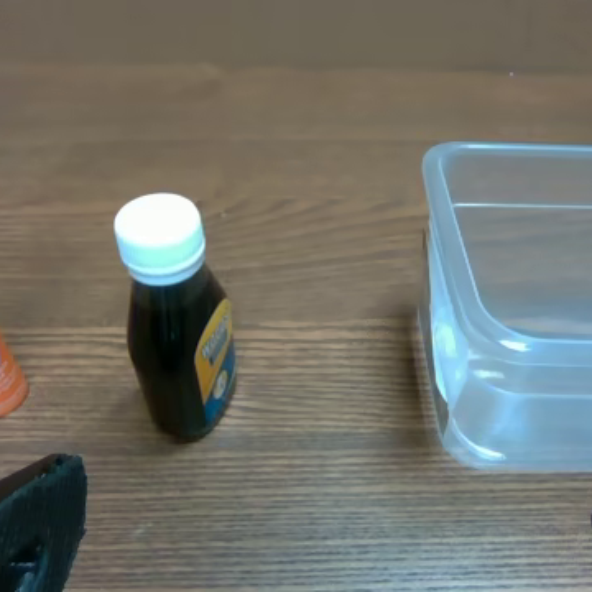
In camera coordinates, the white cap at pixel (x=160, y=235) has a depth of 18.0 cm.
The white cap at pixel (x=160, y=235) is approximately 2.8 cm in width.
